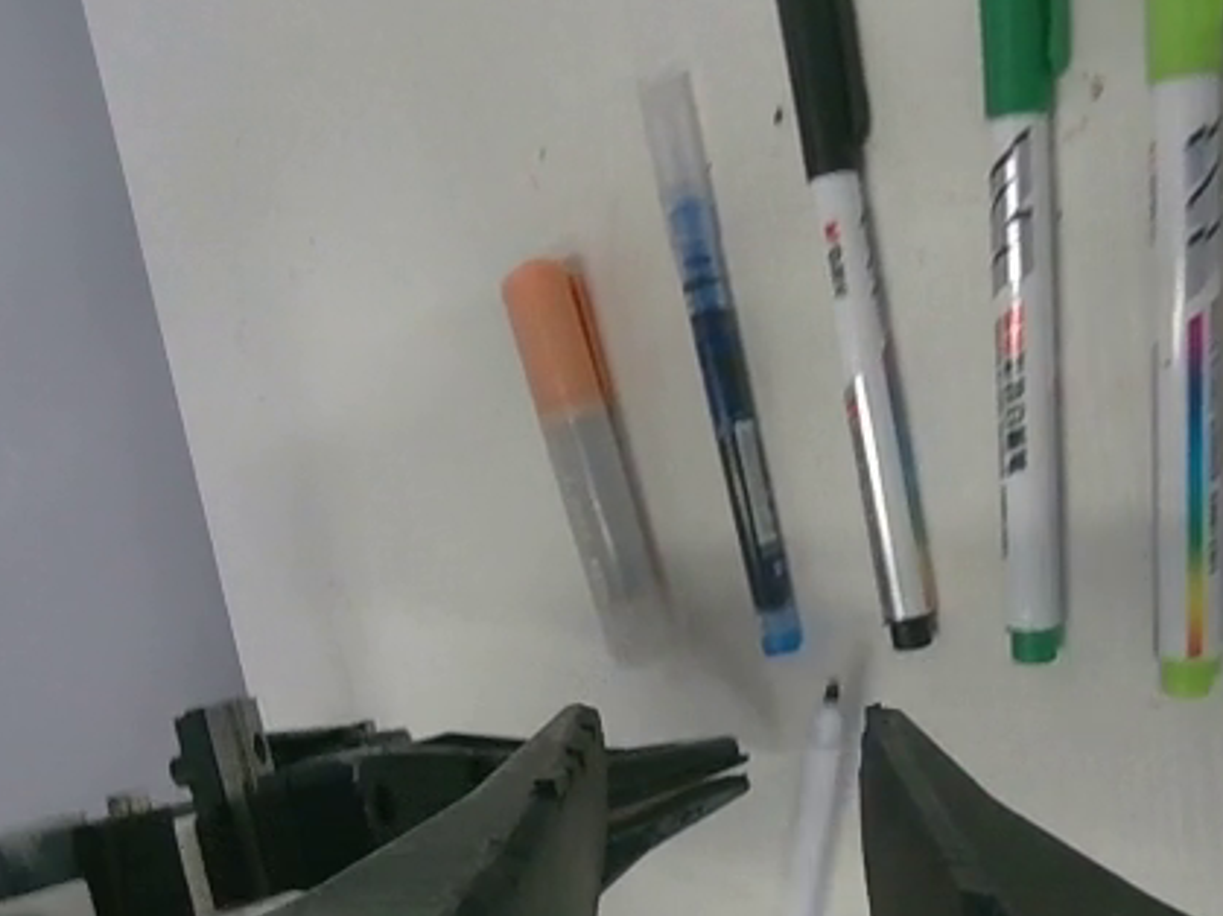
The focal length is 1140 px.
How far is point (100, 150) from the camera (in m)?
0.75
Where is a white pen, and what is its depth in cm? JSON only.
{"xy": [821, 765], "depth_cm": 28.9}
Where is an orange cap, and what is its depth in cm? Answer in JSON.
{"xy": [544, 293], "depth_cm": 31.2}
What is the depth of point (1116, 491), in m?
0.20
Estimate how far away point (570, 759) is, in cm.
12.1
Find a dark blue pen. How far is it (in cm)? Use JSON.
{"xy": [672, 126], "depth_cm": 27.0}
